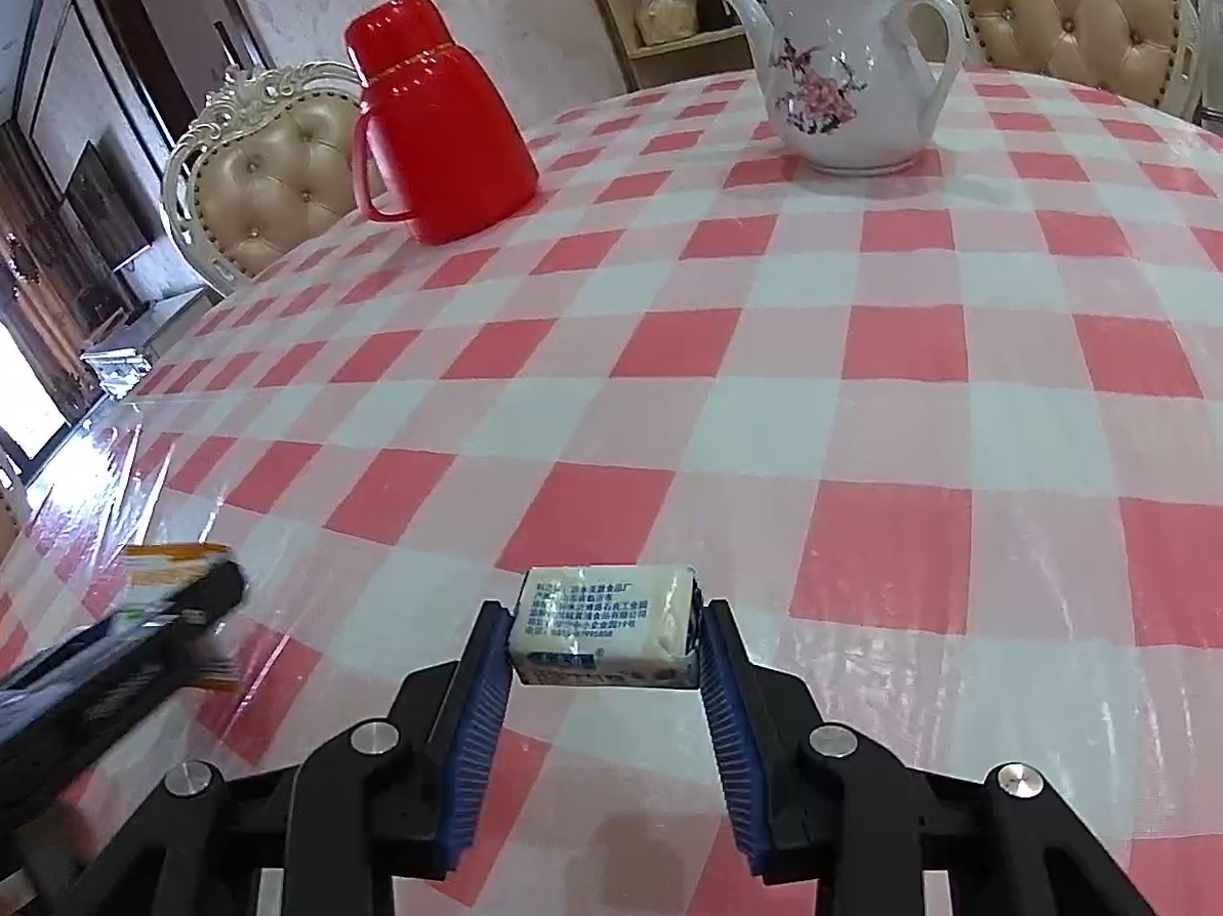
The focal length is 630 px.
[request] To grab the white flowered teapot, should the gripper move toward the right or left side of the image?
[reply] right
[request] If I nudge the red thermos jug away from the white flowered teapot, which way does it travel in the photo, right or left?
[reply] left
